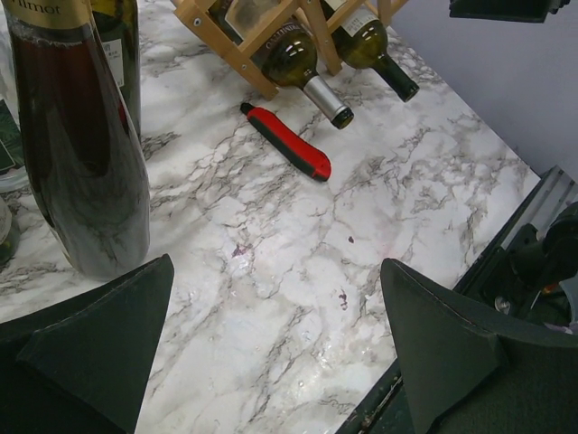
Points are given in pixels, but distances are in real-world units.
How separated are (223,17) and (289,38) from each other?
9.0cm

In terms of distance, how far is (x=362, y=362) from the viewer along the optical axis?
395mm

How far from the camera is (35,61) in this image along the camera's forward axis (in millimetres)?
149

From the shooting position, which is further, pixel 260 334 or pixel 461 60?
pixel 461 60

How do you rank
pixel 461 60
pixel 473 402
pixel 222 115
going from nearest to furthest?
pixel 473 402, pixel 222 115, pixel 461 60

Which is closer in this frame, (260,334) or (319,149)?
(260,334)

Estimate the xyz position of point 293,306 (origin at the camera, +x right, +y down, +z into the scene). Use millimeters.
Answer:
(2, 96, 397)

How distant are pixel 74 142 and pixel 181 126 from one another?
11.14 inches

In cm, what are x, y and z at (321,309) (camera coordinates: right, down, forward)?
(3.4, 10.1, 40.7)

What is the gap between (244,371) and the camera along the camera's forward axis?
0.35 meters

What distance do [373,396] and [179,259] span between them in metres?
0.26

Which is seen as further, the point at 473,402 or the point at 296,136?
the point at 296,136

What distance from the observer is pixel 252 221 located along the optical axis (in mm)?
427

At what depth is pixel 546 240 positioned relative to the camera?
1.519 feet

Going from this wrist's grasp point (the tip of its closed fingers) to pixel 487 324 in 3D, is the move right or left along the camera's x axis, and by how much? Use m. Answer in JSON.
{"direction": "right", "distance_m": 0.051}

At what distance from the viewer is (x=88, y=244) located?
0.26 meters

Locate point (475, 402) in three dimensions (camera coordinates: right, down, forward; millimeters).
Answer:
(39, 39, 75)

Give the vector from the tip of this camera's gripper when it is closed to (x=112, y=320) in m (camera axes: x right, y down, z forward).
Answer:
(-0.044, 0.009, -0.050)

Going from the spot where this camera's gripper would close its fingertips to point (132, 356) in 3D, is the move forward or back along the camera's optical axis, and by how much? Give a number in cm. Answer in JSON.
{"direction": "back", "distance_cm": 3.7}

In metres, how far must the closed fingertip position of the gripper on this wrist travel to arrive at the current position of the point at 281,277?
0.26

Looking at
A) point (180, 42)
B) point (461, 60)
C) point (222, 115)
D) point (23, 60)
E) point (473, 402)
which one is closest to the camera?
point (473, 402)

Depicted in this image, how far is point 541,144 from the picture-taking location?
701mm

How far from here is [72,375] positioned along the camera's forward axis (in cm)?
8.1

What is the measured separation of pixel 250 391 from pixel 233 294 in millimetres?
98

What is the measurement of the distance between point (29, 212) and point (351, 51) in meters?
0.46

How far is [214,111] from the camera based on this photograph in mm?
484

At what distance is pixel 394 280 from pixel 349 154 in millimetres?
423
